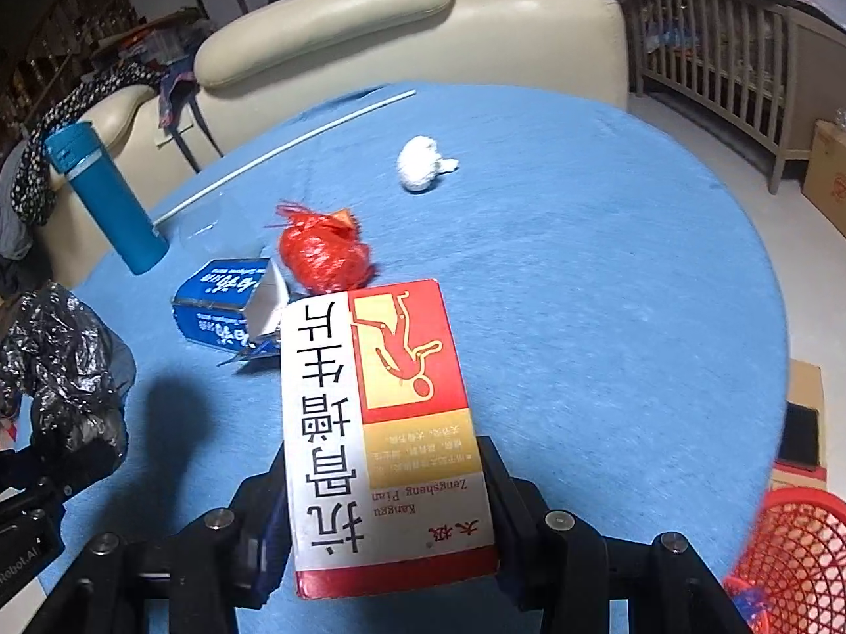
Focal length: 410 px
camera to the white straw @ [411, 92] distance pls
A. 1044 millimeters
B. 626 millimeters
B
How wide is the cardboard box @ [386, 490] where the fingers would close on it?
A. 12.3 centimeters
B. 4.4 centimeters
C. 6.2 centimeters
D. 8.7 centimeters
B
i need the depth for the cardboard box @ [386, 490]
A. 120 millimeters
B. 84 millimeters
B
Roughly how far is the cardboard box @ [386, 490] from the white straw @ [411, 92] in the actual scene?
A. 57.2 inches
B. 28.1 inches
B
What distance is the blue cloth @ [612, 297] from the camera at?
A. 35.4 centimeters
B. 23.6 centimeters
B
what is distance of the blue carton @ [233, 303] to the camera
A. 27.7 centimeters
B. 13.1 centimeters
A
